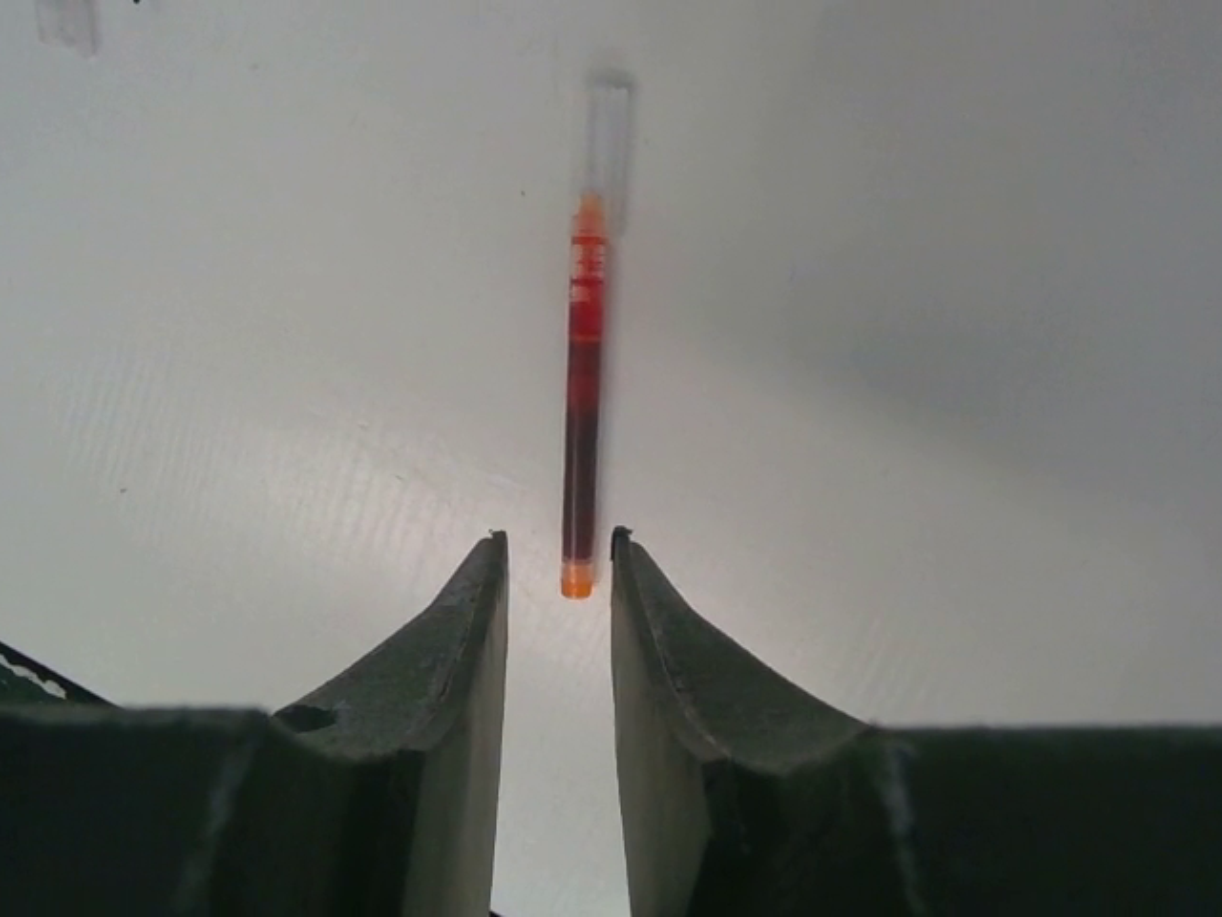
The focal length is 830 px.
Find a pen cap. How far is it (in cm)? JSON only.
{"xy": [611, 86], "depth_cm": 22.4}
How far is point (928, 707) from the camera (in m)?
0.235
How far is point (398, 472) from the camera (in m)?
0.260
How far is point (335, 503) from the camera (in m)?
0.268
